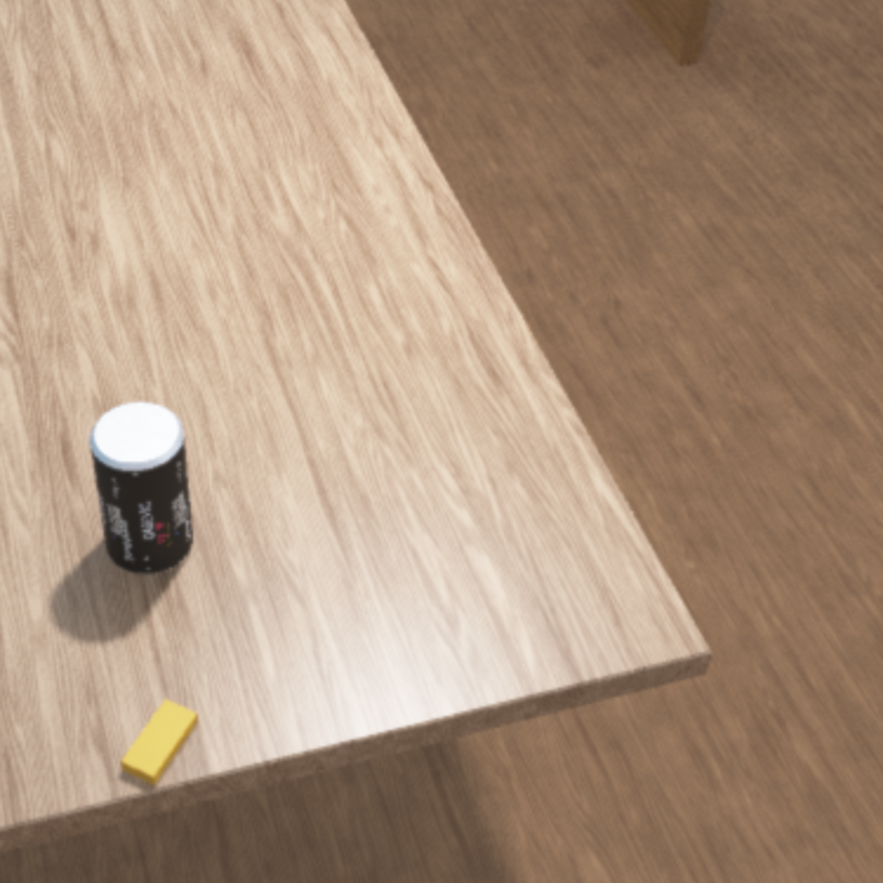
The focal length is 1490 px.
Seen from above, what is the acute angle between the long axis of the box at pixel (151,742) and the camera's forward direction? 21°
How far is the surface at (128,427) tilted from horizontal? 0°
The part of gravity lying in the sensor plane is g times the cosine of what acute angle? 46°
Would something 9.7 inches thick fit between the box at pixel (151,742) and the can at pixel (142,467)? No
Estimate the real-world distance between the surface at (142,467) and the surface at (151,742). 7.3 inches
